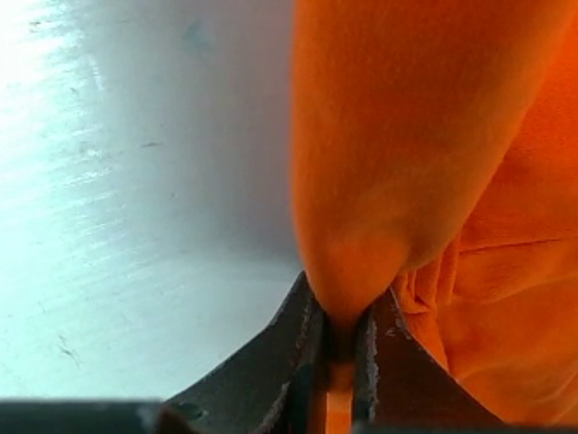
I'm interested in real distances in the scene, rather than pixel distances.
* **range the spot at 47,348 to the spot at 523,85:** 4.5 inches
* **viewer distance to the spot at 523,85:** 4.4 inches
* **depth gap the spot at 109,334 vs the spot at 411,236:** 1.0 inches
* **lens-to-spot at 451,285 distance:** 5.9 inches
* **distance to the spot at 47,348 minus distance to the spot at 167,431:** 4.7 inches
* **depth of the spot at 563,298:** 6.6 inches
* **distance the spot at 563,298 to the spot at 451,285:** 1.5 inches
